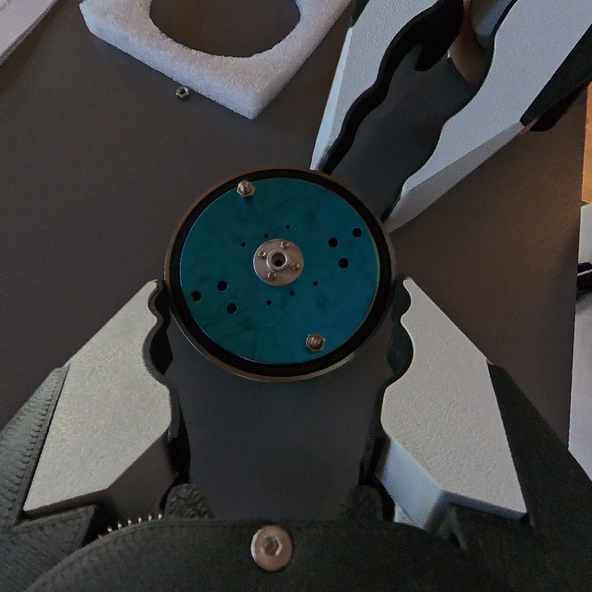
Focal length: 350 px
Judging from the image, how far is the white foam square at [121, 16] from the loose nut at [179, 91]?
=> around 51 millimetres
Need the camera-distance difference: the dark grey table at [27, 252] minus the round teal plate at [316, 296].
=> around 24 millimetres
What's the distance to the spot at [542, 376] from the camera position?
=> around 163 millimetres
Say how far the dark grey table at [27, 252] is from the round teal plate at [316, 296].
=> around 141 millimetres
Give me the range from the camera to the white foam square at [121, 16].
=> around 192 millimetres
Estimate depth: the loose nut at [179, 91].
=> around 195 millimetres
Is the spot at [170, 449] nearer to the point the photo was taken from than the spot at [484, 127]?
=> yes
